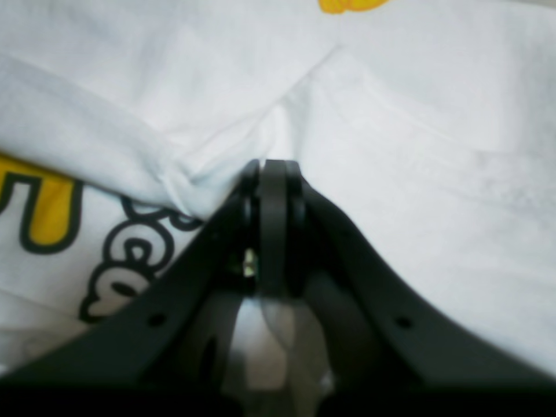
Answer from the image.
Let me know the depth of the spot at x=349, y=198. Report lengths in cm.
It's about 13.2 centimetres away.

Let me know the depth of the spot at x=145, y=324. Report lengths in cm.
It's about 5.8 centimetres away.

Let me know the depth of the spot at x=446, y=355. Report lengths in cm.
It's about 5.1 centimetres away.

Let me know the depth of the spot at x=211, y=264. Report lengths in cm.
It's about 7.3 centimetres away.

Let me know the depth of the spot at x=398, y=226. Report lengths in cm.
It's about 13.3 centimetres away.

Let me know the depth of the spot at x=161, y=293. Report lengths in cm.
It's about 6.6 centimetres away.

